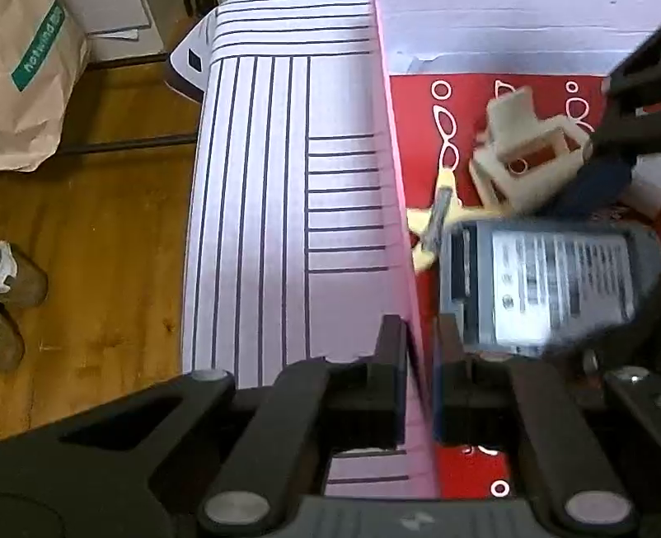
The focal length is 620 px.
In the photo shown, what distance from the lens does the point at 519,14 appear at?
10.61 inches

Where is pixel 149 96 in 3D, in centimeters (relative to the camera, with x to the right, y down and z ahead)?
(-38.8, -35.1, 122.2)

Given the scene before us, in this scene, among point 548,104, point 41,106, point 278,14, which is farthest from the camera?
point 41,106

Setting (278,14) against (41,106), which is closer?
(278,14)

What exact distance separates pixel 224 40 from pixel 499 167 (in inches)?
7.59

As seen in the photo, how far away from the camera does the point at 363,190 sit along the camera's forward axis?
0.29 metres

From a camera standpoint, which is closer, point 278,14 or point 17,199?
point 278,14

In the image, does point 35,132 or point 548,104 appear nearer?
point 548,104

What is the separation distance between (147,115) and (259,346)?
105.4cm

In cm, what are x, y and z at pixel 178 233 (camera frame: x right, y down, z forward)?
(-27.1, -5.9, 107.0)

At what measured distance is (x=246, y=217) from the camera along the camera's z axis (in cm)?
29.1

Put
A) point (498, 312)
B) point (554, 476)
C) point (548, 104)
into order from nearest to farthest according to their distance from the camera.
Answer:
point (554, 476) < point (498, 312) < point (548, 104)

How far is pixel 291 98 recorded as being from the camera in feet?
1.06

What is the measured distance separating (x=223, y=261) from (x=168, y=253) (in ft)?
2.65

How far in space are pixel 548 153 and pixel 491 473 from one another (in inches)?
5.42

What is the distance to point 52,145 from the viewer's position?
0.97 meters

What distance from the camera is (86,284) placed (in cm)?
105.0

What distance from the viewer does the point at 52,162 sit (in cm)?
117.7

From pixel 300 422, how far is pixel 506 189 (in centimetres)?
18.8

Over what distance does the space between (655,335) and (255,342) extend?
6.41 inches

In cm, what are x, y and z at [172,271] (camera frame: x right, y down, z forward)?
(-27.2, 0.9, 103.8)

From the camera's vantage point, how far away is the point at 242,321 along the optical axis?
0.27m

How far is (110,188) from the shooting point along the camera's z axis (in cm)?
113.3
